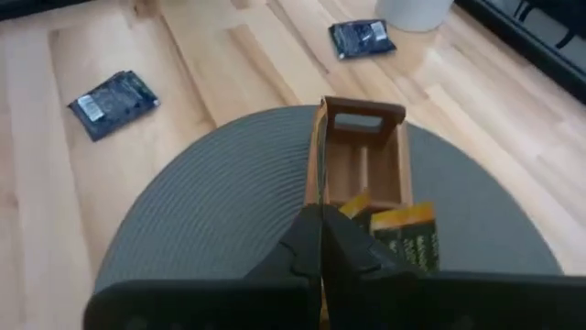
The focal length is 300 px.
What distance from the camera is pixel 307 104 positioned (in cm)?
32.3

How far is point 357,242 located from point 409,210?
0.442 ft

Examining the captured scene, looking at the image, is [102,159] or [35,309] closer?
[35,309]

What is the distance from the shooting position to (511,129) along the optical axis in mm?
318

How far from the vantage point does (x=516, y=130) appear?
317 millimetres

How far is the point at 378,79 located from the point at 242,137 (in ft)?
0.576

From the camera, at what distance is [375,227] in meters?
0.191

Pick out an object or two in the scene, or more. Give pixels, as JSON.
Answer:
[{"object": "sachet", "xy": [319, 188]}]

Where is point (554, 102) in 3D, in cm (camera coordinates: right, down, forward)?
(30.5, -7.5, 34.0)

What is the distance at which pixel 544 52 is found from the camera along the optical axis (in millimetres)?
356

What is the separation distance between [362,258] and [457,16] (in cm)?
47.0

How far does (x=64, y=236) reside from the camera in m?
0.244

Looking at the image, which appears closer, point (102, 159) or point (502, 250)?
point (502, 250)

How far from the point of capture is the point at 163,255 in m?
0.238

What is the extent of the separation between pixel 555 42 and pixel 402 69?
0.702ft

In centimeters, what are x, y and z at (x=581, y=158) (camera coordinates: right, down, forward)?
(29.9, -0.9, 30.3)

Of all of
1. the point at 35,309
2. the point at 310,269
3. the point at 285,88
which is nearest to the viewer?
the point at 310,269

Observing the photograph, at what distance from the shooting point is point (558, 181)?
288 millimetres
